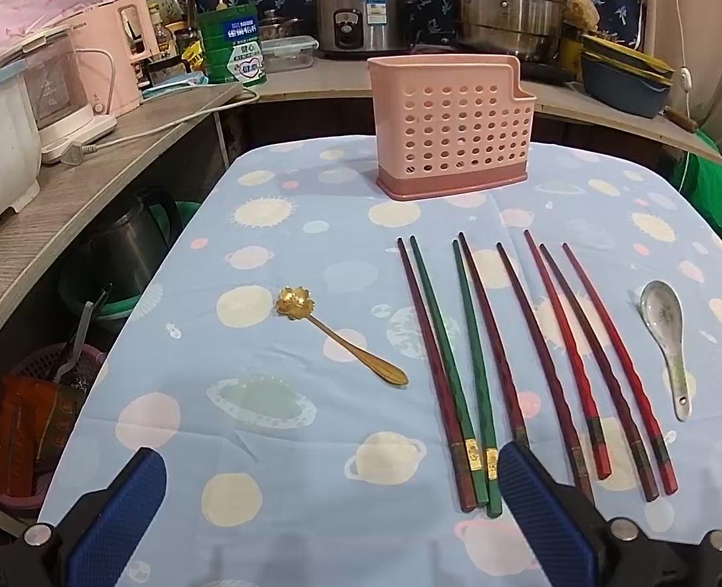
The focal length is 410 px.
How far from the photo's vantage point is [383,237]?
367 millimetres

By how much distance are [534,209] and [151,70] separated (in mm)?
907

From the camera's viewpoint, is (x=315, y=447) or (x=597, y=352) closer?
(x=315, y=447)

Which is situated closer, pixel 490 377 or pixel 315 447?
pixel 315 447

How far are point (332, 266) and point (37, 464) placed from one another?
17.81 inches

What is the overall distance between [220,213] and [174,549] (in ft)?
1.126

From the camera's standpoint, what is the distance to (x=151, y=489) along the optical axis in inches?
3.62

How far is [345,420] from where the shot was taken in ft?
0.756

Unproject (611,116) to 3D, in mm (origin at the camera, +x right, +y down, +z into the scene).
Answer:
(508, -364, 644)

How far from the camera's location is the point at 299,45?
0.794 m

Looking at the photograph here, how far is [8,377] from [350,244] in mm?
417

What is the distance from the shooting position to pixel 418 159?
0.393 metres

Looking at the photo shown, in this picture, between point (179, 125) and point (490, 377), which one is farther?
point (179, 125)

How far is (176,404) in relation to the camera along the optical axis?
239 mm

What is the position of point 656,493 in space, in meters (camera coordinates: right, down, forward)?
(0.182, 0.113, 0.172)

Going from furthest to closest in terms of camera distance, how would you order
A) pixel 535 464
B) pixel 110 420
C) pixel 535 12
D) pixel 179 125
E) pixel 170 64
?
pixel 170 64 → pixel 535 12 → pixel 179 125 → pixel 110 420 → pixel 535 464

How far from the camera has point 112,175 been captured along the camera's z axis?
0.383 meters

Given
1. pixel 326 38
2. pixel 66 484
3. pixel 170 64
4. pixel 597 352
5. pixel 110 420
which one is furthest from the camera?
pixel 326 38

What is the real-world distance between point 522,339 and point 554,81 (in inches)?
32.09

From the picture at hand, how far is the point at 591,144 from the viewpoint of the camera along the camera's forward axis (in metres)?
0.763

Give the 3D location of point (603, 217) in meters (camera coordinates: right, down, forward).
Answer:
(0.274, -0.090, 0.391)

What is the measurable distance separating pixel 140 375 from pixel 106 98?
0.620 meters

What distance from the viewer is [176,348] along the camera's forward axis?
0.904 ft
